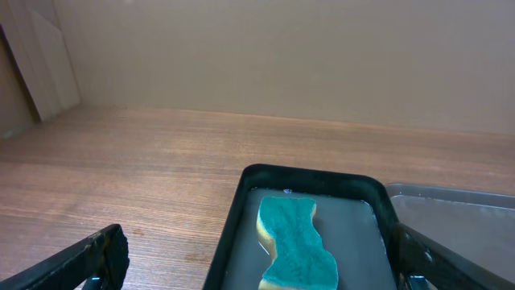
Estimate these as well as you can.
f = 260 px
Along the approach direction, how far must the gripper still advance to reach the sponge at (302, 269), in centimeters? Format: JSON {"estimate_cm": 9.2}
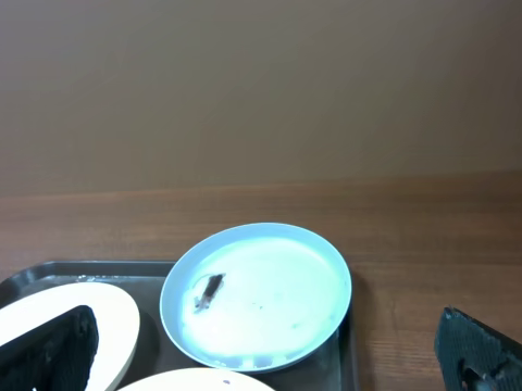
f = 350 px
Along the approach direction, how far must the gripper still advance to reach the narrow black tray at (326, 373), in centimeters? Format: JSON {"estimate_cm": 12.5}
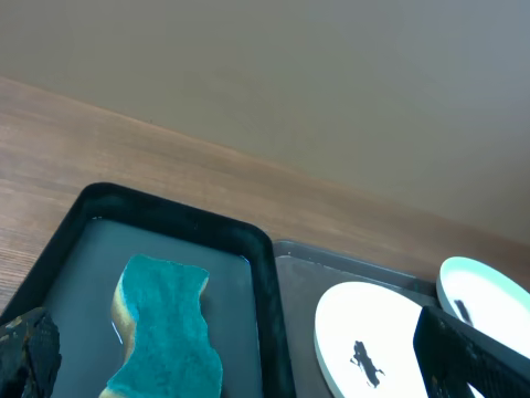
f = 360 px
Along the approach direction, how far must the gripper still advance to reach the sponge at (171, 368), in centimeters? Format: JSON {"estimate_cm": 8.0}
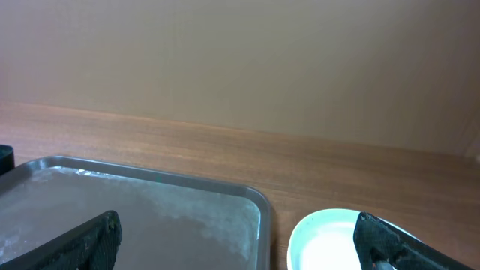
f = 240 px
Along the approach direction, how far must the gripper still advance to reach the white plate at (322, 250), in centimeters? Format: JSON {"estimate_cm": 14.5}
